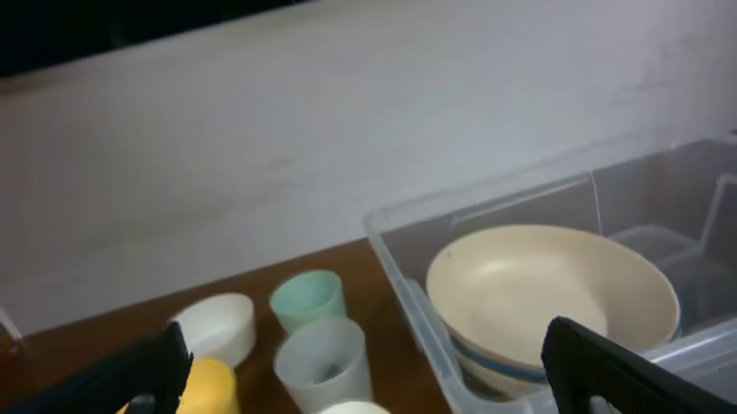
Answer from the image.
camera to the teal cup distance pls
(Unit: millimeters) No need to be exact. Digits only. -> 427
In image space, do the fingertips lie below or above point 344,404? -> above
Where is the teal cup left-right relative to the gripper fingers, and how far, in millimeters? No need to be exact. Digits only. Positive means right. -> -73
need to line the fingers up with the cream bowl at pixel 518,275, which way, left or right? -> right
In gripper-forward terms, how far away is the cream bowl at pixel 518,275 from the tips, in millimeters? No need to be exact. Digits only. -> 271
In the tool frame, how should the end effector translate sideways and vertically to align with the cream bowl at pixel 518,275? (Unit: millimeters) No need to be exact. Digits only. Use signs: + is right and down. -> [167, 179]
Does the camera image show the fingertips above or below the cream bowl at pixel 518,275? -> below
